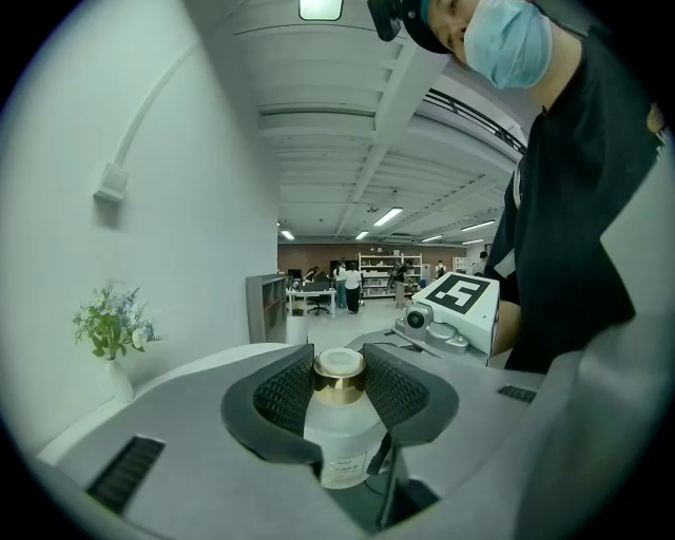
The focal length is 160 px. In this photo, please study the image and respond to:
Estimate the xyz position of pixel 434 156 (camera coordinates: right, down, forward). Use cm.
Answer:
(134.7, -160.0, 177.7)

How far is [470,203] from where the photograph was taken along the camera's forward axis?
3119 millimetres

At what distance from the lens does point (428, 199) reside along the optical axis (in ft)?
11.04

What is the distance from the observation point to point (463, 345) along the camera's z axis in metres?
0.11

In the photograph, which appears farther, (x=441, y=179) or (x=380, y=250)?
(x=380, y=250)

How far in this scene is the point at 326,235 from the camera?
4984 millimetres

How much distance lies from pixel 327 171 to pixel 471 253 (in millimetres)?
5167

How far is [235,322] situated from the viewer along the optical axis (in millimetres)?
1029

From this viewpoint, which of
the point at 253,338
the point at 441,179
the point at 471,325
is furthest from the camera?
the point at 441,179

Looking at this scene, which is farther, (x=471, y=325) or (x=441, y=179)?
(x=441, y=179)

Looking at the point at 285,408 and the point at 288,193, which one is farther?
the point at 288,193

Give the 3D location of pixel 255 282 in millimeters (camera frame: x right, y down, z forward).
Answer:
(-699, 106, 1256)

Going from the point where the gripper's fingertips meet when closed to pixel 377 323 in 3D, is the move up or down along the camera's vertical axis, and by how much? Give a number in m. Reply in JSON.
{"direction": "down", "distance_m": 1.268}

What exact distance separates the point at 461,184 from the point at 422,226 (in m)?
2.04

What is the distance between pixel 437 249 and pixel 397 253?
4.569 feet

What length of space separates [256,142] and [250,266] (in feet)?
4.10

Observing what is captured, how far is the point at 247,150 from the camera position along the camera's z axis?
3.550 feet

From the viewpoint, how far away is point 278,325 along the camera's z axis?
72.54 inches

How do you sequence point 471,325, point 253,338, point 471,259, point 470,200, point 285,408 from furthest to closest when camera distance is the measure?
point 471,259 → point 470,200 → point 253,338 → point 471,325 → point 285,408

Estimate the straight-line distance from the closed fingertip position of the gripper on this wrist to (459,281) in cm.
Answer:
14.5

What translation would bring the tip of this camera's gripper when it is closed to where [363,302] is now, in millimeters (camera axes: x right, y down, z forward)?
(797, 1012, 4987)

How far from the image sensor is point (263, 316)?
1.26m

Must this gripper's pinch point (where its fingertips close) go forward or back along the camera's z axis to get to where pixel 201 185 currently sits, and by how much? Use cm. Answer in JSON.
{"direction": "forward", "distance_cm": 52.4}

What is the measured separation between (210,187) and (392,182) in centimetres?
301.2

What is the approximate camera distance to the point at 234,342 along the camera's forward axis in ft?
3.20

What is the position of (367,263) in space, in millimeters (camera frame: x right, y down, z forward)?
(907, -202, 4942)

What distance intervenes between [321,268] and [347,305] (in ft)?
4.69
